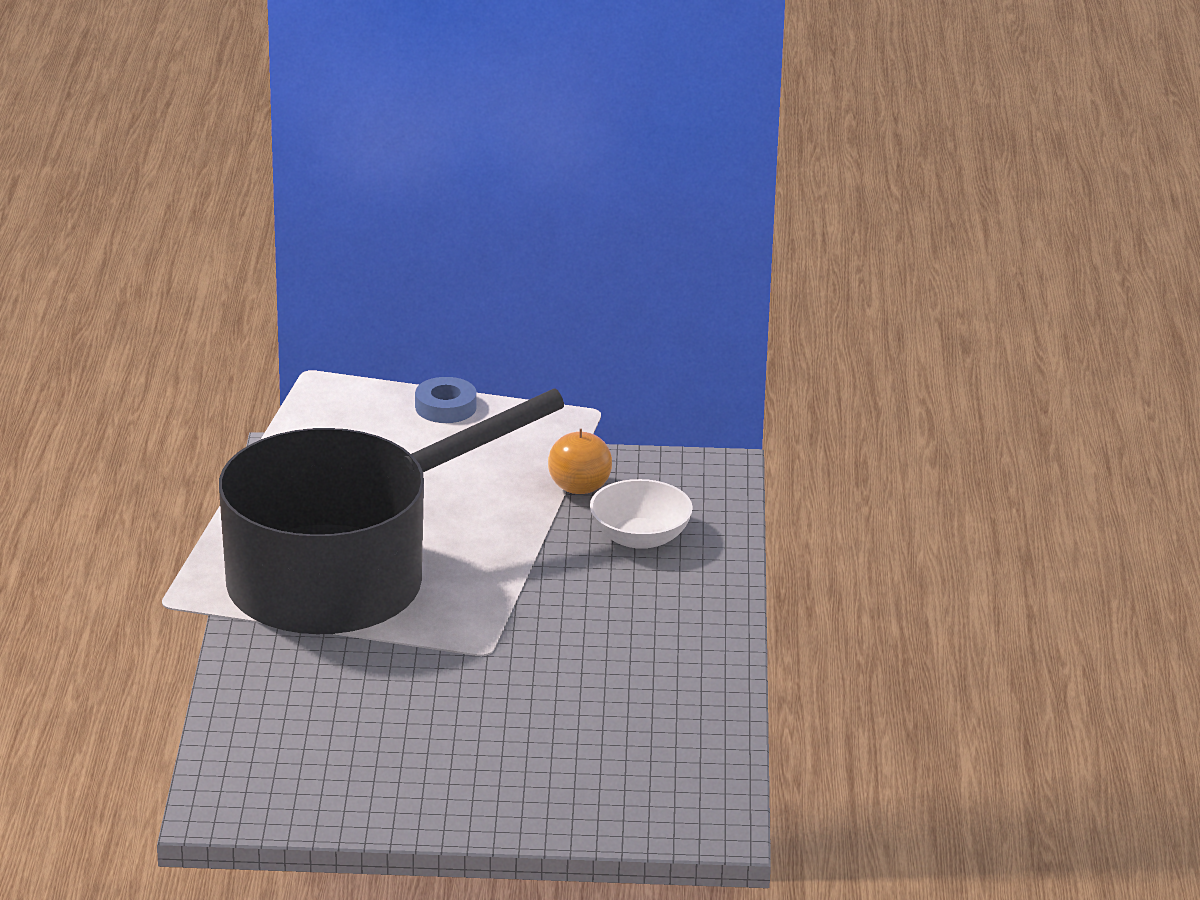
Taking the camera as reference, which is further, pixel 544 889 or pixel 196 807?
pixel 544 889

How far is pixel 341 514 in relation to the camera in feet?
11.775

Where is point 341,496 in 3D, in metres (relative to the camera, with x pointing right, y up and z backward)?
(-0.261, -0.047, -3.578)

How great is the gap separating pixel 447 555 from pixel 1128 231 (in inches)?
107.53

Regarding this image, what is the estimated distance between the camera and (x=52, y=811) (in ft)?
15.078

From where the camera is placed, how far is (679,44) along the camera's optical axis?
3.896 metres

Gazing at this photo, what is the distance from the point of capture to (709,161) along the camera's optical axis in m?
3.970

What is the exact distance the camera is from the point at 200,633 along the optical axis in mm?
4949

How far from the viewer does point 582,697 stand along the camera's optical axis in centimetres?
335.8

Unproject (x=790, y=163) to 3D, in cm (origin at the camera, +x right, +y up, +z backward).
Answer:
(33.5, 50.3, -622.7)

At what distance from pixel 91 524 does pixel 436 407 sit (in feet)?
5.026

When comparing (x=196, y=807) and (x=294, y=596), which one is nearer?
(x=196, y=807)

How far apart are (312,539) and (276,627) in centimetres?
11.7

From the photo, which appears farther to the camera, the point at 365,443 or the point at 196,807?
the point at 365,443

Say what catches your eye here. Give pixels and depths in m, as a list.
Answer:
- pot (335, 501): 3.582 m

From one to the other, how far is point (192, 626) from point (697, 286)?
1.218 meters

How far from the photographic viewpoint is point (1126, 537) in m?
5.209

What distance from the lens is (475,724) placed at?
331.7 centimetres
